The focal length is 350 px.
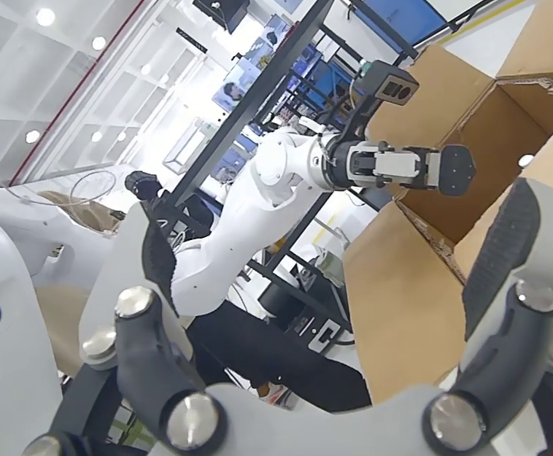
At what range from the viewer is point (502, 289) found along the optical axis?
0.073 m

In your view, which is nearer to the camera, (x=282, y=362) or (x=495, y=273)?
(x=495, y=273)

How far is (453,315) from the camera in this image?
28.3cm

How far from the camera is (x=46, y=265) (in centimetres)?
56.6

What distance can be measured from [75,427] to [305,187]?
418 millimetres

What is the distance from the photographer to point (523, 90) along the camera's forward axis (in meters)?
0.386

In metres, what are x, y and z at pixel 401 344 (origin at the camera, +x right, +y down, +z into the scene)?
(0.111, 0.106, 0.320)

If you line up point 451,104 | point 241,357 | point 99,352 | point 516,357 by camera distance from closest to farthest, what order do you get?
point 516,357 → point 99,352 → point 451,104 → point 241,357

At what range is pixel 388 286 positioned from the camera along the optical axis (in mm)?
388

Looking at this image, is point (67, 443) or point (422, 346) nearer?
point (67, 443)

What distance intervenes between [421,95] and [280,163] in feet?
0.814

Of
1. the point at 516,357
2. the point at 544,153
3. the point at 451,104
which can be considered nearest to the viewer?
the point at 516,357

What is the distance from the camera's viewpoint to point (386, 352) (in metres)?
0.330

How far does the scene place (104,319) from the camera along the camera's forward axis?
0.092 metres

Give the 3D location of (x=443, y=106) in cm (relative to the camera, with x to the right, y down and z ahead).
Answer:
(25.0, -17.6, 47.9)

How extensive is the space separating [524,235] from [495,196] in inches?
20.10

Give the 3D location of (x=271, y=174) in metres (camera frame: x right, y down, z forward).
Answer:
(-0.008, -0.068, 0.485)

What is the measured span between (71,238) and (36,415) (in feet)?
0.820

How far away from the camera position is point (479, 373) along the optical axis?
0.063 meters

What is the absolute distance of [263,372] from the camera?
1160 millimetres

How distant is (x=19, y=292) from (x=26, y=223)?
17.0 cm

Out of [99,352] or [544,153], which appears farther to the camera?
[544,153]

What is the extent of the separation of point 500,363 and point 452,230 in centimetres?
51.6
